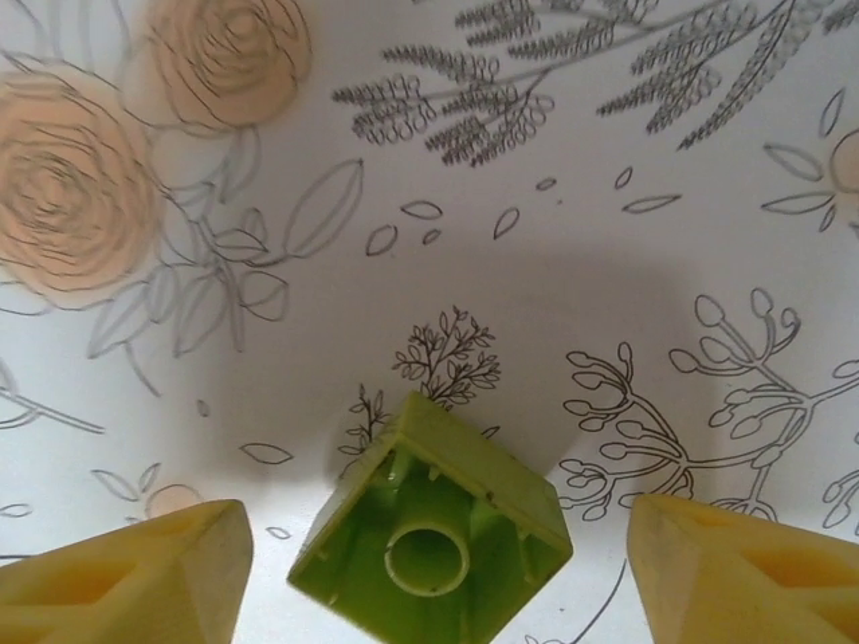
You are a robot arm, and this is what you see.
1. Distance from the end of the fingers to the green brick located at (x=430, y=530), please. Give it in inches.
0.2 inches
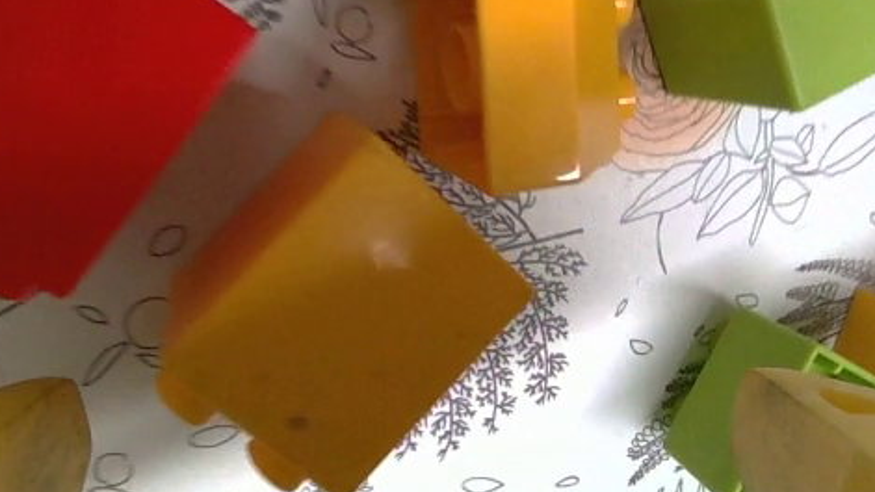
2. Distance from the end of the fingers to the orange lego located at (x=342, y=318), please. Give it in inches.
0.6 inches
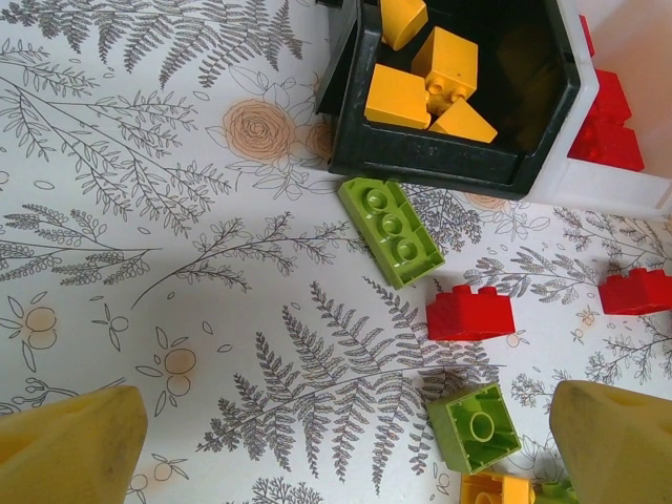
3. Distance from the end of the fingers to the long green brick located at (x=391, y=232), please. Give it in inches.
5.6 inches
